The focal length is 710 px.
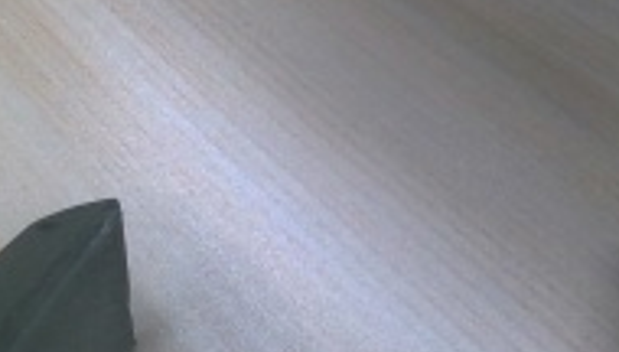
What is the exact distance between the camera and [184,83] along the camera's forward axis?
0.417 ft

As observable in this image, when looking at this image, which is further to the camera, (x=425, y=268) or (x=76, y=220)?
(x=425, y=268)

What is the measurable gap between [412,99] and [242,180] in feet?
0.106

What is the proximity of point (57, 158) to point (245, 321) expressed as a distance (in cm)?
4.4

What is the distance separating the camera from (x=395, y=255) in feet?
0.354

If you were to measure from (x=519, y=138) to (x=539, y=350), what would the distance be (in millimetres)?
36

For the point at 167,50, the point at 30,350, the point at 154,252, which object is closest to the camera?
the point at 30,350

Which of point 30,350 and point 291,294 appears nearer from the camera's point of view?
point 30,350

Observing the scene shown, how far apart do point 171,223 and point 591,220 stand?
0.066 metres

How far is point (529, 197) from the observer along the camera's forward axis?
111 millimetres

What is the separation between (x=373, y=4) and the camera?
13.3cm

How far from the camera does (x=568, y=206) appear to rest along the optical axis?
0.110m

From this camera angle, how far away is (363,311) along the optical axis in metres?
0.104

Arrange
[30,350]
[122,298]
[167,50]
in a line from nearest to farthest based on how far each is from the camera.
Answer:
1. [30,350]
2. [122,298]
3. [167,50]

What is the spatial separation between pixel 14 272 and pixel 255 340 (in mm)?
40

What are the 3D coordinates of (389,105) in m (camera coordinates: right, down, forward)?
(0.014, -0.012, 0.122)

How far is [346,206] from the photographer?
0.113 metres

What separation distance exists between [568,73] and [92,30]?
0.285 ft

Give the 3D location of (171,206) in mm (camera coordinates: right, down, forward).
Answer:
(-22, 5, 115)

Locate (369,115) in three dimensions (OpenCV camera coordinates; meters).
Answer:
(0.010, -0.010, 0.121)

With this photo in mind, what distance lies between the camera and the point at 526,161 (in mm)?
115

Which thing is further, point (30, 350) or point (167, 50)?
point (167, 50)

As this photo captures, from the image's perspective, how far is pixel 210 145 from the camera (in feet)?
0.395
